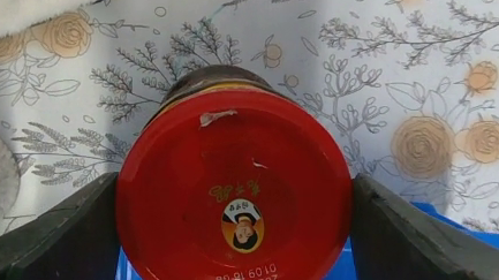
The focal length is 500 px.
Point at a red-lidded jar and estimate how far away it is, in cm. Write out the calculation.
Pixel: (232, 206)
Edge pixels: (139, 139), (331, 266)
Size in pixels = sqrt((331 - 139)^2 + (266 - 139)^2) = 230 px
Physical size: about 6.4 cm
Distance = focal length * physical size / size in pixels = 500 * 6.4 / 230 = 13.9 cm
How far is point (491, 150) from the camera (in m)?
0.305
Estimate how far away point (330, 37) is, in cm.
29.4
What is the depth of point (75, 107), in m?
0.287
